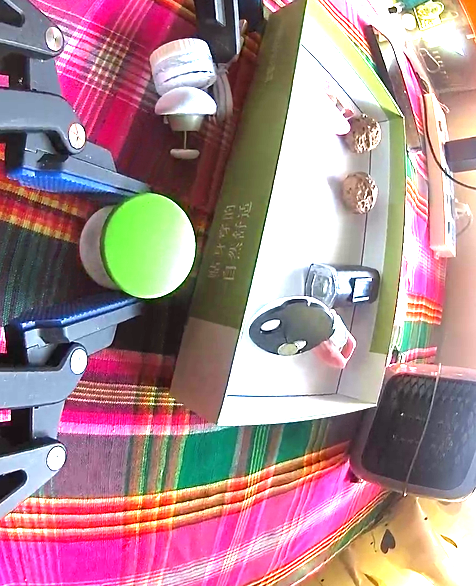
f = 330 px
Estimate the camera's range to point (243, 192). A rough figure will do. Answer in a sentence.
Relative to the camera, point (243, 192) sits at a depth of 13 cm.
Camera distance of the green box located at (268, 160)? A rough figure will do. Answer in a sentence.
From where the picture was taken, the green box located at (268, 160) is about 13 cm away.
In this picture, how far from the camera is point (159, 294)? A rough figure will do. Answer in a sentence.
From where the picture was taken, point (159, 294) is about 10 cm away.
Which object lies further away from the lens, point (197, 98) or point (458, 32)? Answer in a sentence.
Of point (197, 98) and point (458, 32), the more distant from the viewpoint is point (458, 32).
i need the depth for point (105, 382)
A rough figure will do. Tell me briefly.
The distance from the camera to point (105, 382) is 12 cm.
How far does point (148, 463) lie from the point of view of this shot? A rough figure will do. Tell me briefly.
The camera is separated from point (148, 463) by 14 cm.
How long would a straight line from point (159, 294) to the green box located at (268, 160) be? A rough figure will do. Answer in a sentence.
Between point (159, 294) and the green box located at (268, 160), the distance is 7 cm.
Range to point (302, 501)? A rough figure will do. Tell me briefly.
The depth of point (302, 501) is 23 cm.
